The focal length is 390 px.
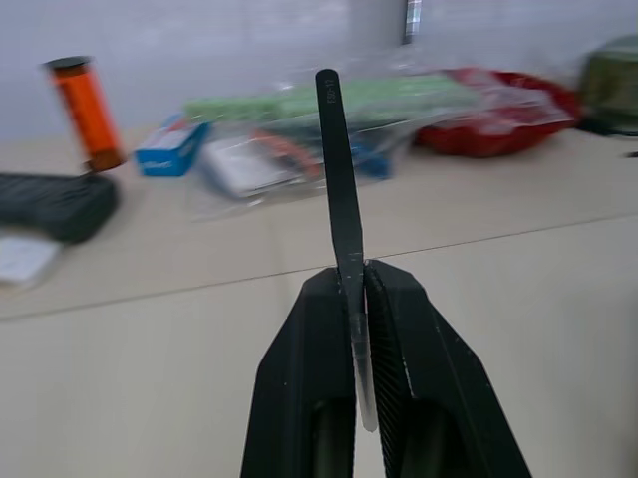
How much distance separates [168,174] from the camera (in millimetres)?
471

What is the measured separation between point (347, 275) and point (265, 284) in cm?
22.9

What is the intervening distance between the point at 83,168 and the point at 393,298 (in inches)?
23.78

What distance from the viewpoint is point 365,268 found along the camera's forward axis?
0.10 metres

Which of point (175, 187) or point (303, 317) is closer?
point (303, 317)

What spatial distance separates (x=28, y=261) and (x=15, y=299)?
0.136ft

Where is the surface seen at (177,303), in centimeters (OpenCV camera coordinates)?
(-11.1, 5.1, 30.8)

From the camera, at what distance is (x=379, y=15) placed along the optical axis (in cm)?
75.8

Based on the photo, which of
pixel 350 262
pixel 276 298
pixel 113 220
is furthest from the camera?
pixel 113 220

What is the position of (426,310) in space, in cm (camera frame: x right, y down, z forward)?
(2.0, 1.3, 7.2)

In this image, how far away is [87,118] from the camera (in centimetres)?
46.4

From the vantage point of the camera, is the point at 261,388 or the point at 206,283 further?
the point at 206,283

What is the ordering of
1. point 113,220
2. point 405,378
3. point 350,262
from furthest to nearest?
point 113,220 > point 350,262 > point 405,378

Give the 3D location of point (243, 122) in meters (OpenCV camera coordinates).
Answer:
(-0.086, -0.131, 0.448)

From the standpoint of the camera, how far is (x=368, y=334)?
0.285 feet

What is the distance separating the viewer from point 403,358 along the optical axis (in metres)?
0.06

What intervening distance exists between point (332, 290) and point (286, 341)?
0.048ft

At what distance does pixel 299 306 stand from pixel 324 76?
0.08 metres

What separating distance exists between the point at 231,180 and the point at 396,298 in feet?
1.14

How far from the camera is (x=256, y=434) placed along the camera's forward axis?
0.06m

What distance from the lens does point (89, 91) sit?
0.45 meters

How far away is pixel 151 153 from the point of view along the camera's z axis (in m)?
0.47

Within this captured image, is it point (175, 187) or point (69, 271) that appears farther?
point (175, 187)
